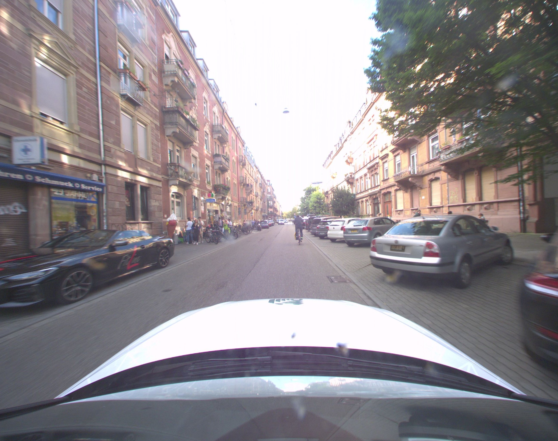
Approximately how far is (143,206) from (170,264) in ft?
22.1

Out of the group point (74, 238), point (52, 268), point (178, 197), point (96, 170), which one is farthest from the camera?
point (178, 197)

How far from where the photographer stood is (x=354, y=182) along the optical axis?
3633 cm

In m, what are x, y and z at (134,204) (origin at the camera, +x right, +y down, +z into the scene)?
(-7.99, -0.81, 11.22)

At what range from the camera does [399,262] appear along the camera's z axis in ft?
14.3

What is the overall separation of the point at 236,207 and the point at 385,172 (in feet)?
70.8

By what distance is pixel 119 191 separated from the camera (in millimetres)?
9946

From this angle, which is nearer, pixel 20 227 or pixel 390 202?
pixel 20 227

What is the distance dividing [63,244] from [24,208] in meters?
1.55

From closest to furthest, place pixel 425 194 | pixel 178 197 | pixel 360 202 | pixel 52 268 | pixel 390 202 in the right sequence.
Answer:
pixel 52 268 → pixel 178 197 → pixel 425 194 → pixel 390 202 → pixel 360 202

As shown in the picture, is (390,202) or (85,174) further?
(390,202)

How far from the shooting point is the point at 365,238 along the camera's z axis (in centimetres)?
951

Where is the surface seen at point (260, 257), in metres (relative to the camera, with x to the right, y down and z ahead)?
(-0.92, 1.55, 8.58)

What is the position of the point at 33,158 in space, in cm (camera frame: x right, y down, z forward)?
(-751, -180, 628)

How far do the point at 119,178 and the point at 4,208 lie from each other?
4164 millimetres

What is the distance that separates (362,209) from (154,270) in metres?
32.1

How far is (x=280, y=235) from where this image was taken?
20140 millimetres

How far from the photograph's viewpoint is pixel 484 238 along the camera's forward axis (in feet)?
16.0

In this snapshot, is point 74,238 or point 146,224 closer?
point 74,238

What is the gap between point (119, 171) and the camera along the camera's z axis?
10058 mm

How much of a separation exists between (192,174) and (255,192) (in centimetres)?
3598

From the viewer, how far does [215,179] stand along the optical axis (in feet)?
78.8

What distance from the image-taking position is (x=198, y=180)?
754 inches
